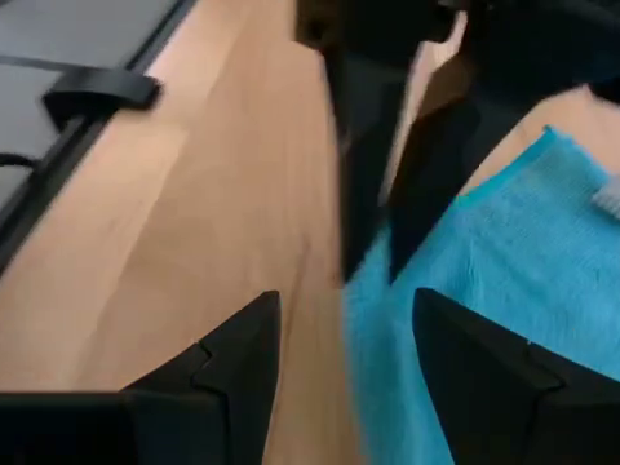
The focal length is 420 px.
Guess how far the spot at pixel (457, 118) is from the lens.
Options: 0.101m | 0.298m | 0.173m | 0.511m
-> 0.101m
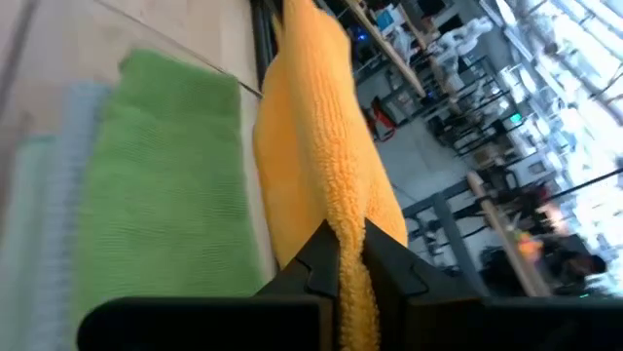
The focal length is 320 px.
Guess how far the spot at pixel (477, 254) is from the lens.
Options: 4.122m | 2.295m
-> 2.295m
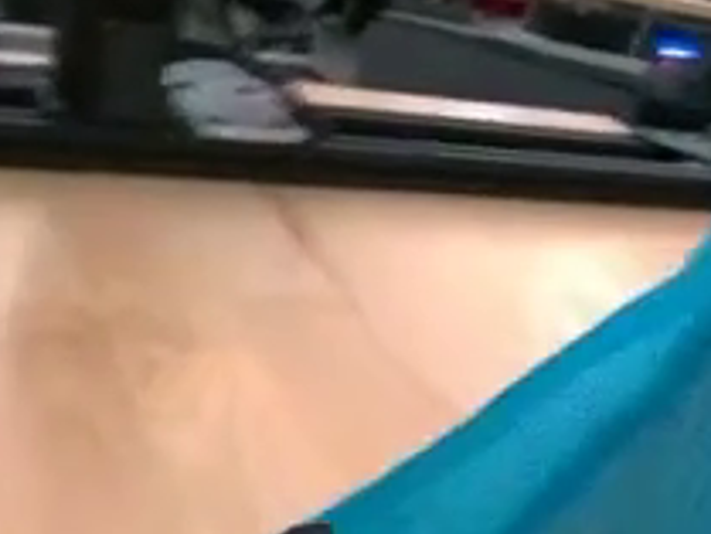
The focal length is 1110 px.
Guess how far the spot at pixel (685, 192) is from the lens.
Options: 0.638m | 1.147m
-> 0.638m
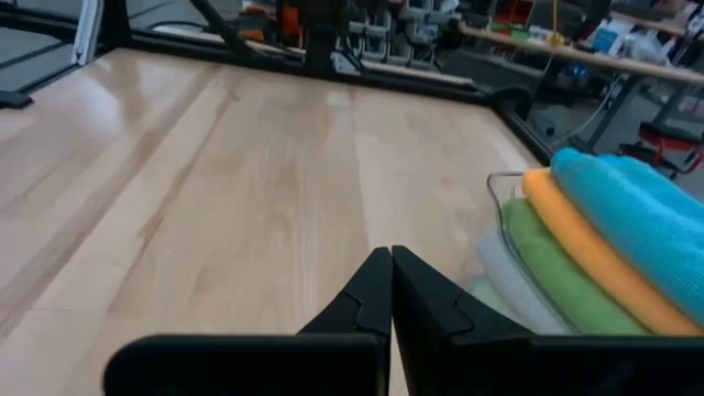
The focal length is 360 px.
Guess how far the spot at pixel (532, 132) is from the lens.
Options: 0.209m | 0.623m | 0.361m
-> 0.623m
